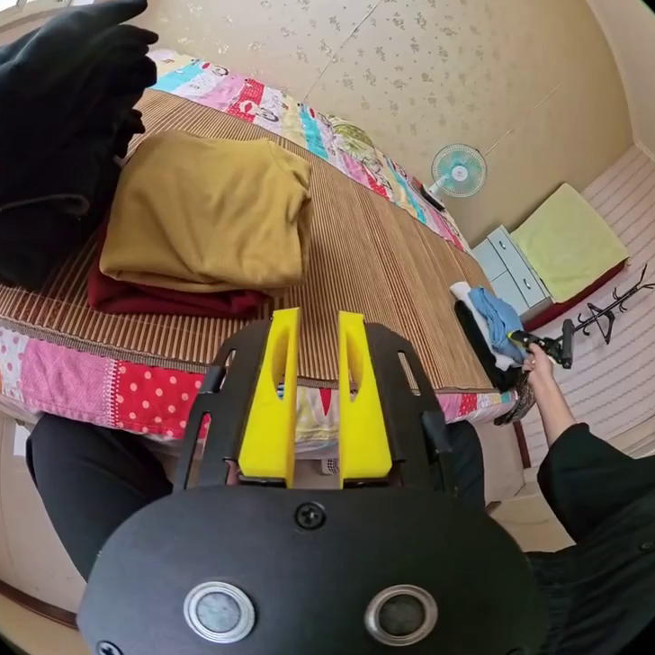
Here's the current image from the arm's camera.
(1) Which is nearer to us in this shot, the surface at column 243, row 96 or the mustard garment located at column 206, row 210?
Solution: The mustard garment located at column 206, row 210.
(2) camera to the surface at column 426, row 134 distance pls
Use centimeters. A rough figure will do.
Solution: 155 cm.
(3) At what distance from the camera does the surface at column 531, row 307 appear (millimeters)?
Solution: 2040 mm.
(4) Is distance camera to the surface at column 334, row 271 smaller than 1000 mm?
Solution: Yep.
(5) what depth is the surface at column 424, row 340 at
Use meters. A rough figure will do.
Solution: 0.75 m.
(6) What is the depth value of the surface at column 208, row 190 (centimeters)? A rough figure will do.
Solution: 30 cm.
